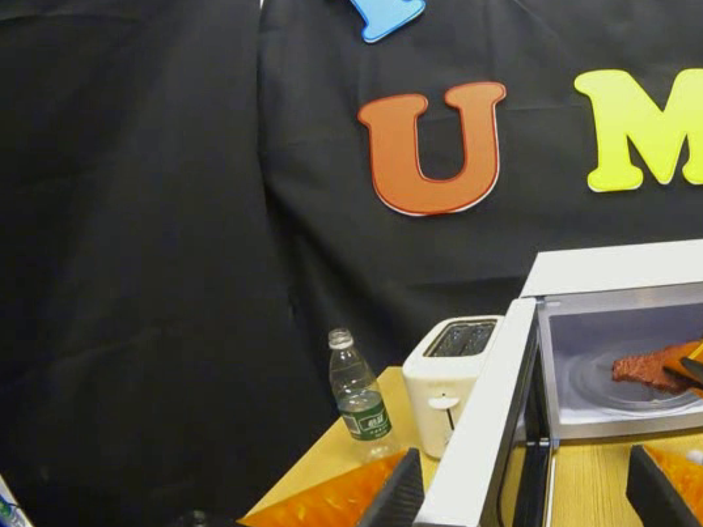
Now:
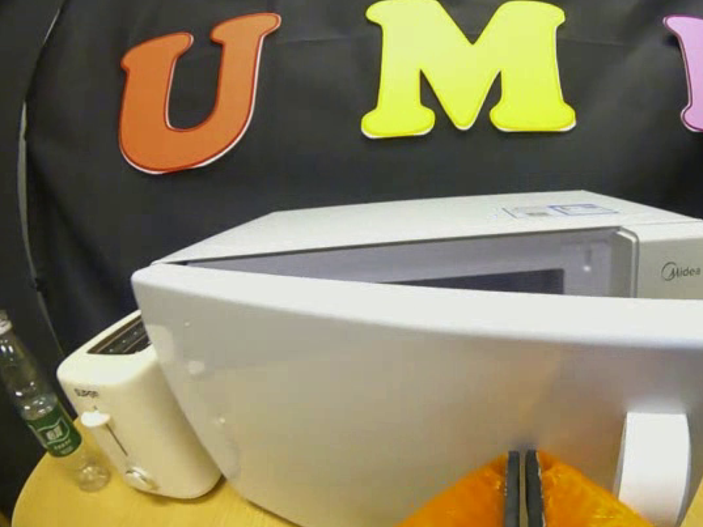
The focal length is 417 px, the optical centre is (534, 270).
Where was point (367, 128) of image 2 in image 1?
[592, 184]
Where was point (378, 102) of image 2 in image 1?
[599, 163]
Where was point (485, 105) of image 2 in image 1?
[678, 163]
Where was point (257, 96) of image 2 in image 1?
[500, 156]
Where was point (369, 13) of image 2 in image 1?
[577, 85]
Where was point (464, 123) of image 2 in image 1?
[664, 179]
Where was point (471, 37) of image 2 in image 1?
[660, 105]
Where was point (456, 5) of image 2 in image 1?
[643, 76]
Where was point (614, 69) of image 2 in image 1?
out of view
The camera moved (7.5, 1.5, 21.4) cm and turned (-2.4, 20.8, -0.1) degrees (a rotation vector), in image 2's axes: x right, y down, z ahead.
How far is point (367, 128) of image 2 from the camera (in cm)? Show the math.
Same point in image 1: (592, 184)
Lens distortion: too large to triangulate
Depth by eye ≈ 55.2 cm
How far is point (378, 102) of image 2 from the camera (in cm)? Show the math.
Same point in image 1: (599, 163)
Lens distortion: too large to triangulate
Depth by eye ≈ 55.1 cm
